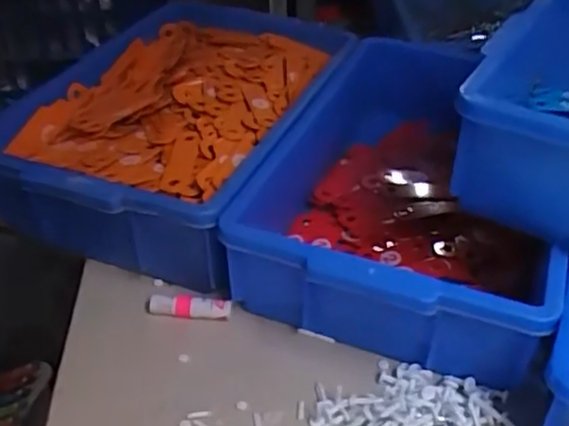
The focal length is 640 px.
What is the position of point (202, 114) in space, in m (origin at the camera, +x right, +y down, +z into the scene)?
(-0.082, -0.098, 0.645)

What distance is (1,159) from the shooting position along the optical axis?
0.526 m

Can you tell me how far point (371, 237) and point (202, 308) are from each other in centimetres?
17.3

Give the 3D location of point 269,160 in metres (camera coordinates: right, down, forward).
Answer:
(-0.013, -0.044, 0.538)

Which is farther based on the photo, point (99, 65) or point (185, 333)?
point (99, 65)

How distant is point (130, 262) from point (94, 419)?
147 mm

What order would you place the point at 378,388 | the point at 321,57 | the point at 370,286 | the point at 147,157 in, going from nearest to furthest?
1. the point at 370,286
2. the point at 378,388
3. the point at 147,157
4. the point at 321,57

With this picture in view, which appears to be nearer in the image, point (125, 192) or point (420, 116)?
point (125, 192)

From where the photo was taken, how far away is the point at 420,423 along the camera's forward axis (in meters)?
0.445

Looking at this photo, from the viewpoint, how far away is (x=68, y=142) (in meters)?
0.620

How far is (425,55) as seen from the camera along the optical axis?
2.390ft

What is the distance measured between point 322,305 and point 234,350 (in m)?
0.087

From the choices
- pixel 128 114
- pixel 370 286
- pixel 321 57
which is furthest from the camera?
pixel 321 57

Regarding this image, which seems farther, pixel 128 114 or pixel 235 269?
pixel 128 114

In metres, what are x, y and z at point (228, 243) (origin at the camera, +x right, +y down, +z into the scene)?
(-0.041, 0.022, 0.471)

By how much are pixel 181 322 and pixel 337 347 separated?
127mm

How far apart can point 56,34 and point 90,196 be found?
587mm

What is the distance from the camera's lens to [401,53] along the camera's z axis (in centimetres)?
73.7

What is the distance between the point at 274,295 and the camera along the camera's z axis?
0.492 m

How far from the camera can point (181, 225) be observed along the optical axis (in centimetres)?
48.7

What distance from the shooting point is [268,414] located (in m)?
0.462

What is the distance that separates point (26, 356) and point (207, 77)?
698 millimetres

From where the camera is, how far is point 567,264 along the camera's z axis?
1.442 feet
